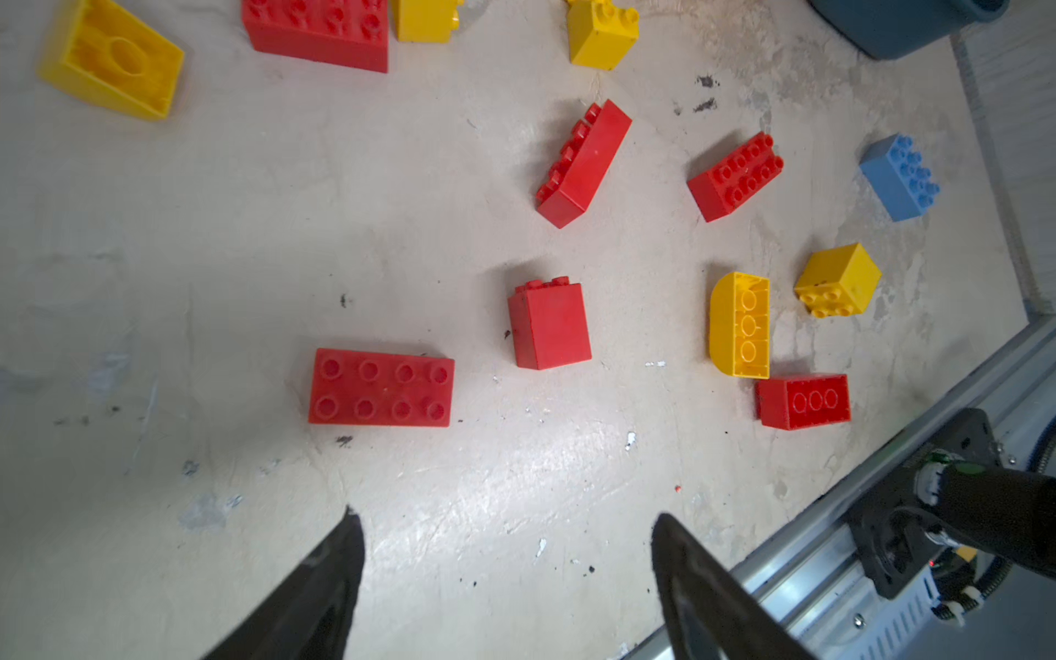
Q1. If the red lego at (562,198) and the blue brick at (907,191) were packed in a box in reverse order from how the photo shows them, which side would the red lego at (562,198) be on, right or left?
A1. right

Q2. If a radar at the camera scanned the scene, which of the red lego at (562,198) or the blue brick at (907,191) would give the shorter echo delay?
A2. the red lego

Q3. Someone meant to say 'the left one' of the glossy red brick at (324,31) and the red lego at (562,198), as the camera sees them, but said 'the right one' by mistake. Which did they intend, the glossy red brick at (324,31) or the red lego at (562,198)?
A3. the glossy red brick

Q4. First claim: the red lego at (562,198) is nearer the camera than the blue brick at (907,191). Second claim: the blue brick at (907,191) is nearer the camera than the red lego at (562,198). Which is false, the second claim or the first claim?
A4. the second claim

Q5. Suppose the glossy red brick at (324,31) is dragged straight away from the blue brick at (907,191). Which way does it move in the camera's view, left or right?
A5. left

